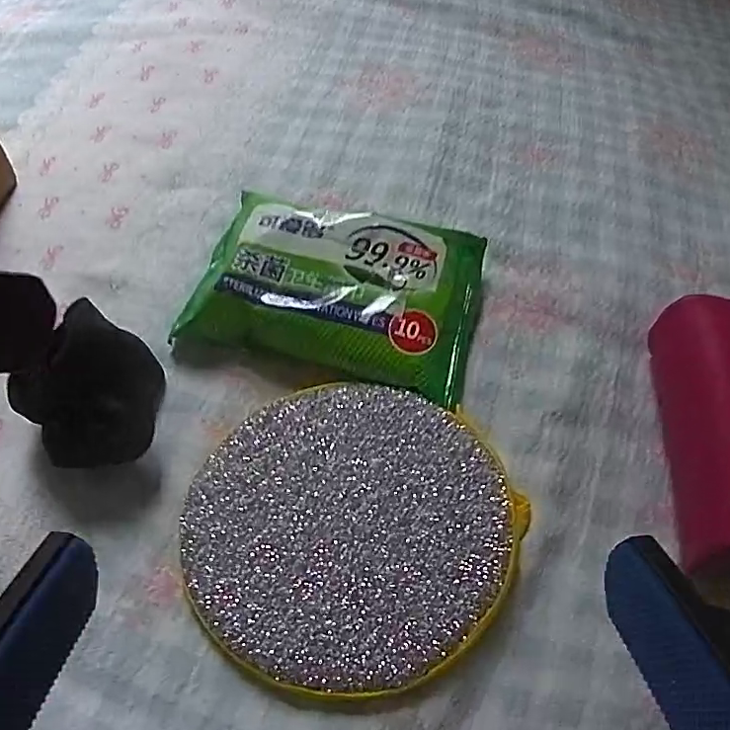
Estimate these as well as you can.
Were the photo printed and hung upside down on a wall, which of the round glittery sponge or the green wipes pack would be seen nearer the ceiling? the round glittery sponge
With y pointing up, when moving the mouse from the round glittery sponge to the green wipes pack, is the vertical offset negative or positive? positive
